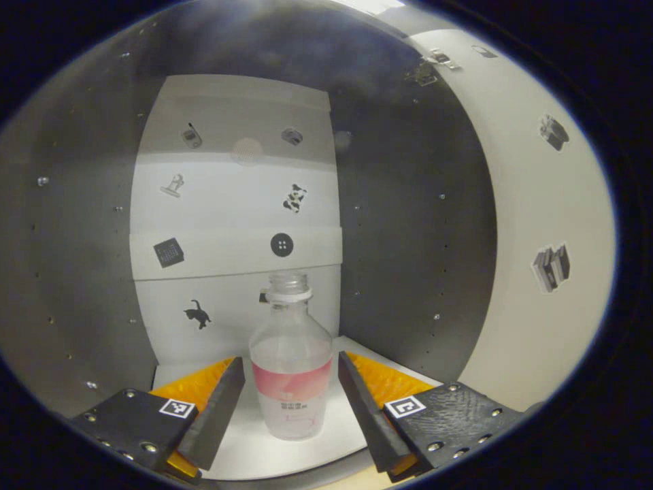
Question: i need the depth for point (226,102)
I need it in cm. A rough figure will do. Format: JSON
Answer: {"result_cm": 29}

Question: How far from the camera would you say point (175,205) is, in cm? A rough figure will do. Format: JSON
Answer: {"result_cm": 25}

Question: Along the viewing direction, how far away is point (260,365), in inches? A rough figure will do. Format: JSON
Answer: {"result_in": 5}

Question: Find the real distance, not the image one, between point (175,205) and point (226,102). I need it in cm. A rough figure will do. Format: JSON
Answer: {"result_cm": 24}

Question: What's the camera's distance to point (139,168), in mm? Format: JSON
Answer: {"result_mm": 213}

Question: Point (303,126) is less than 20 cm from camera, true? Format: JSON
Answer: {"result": false}

